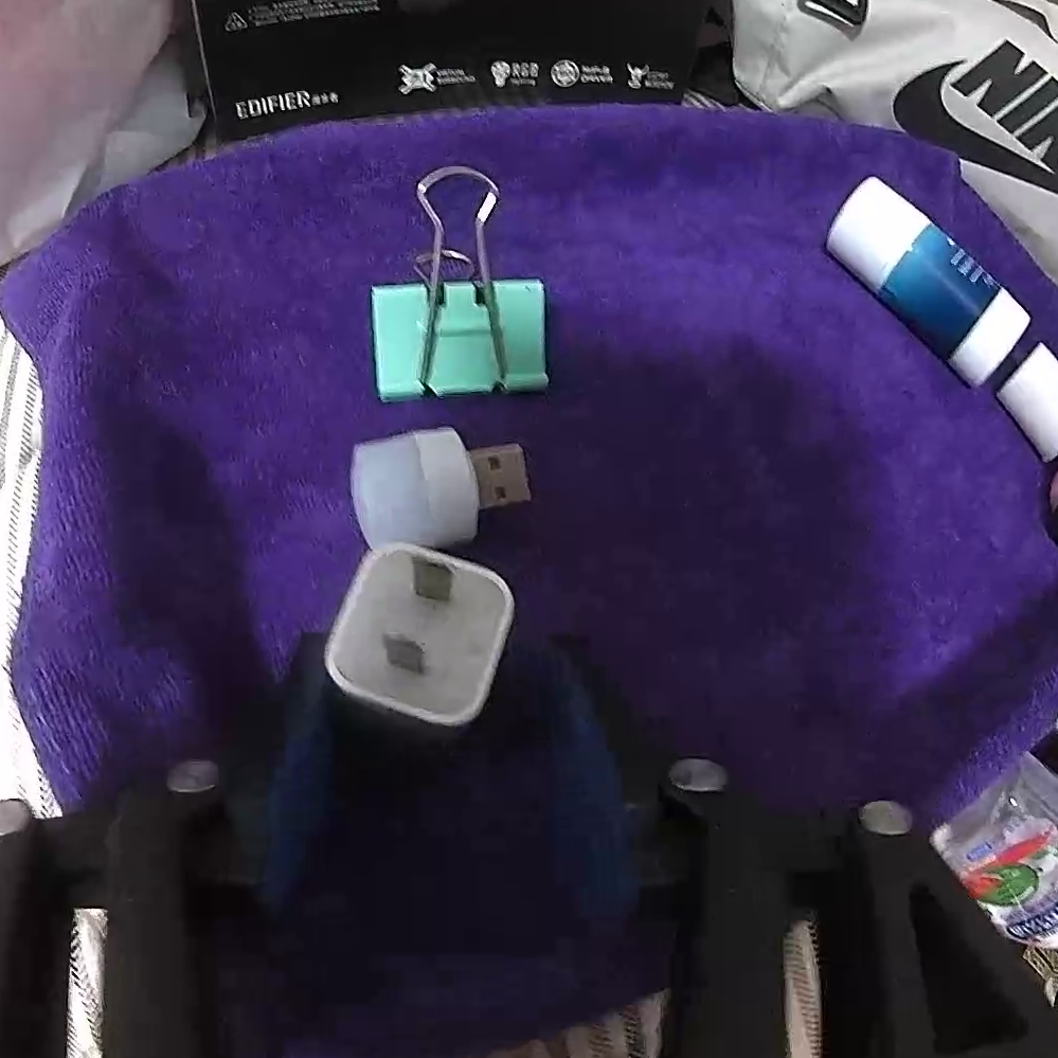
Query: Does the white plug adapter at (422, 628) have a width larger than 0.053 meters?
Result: no
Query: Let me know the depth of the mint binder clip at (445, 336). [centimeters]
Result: 15.2 centimeters
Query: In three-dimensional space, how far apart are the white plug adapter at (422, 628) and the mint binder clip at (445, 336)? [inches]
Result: 3.0 inches
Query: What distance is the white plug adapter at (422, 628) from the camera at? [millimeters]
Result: 104 millimeters
